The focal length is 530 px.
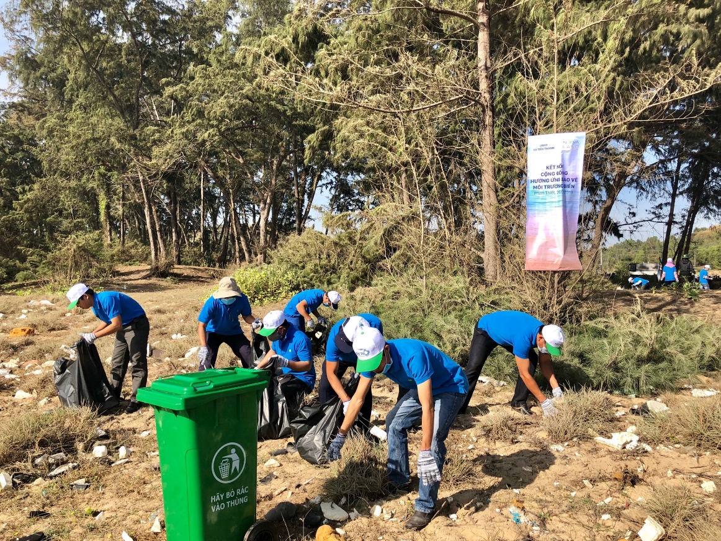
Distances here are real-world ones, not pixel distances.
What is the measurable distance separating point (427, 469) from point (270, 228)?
25.1 meters

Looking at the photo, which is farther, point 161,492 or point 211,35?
point 211,35

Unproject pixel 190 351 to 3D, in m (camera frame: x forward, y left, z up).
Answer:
(8.07, 2.59, -1.23)

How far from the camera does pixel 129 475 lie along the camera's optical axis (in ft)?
14.2

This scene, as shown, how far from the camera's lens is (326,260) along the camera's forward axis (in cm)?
1265

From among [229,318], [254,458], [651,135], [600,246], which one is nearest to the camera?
[254,458]

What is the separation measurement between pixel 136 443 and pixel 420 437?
2631 millimetres

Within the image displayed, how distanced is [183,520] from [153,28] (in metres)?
26.7

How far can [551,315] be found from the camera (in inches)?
279

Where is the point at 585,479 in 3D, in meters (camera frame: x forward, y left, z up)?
(4.05, -1.72, -1.59)

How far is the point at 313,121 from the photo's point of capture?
1917cm

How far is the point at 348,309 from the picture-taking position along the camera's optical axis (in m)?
9.22

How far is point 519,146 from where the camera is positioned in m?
7.66

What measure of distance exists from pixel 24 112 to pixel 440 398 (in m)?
39.9

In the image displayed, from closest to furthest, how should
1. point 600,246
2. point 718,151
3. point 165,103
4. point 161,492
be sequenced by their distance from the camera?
point 161,492 < point 600,246 < point 718,151 < point 165,103

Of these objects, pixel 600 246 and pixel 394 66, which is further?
pixel 394 66

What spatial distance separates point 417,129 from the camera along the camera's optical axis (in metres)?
9.16

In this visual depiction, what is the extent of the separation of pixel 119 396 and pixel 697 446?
5.71m

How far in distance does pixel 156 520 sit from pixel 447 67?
746cm

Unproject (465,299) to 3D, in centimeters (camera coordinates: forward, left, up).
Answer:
(802, -158, -45)

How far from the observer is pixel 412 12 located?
10.1m

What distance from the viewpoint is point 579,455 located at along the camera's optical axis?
448cm

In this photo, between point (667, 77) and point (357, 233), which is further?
point (357, 233)
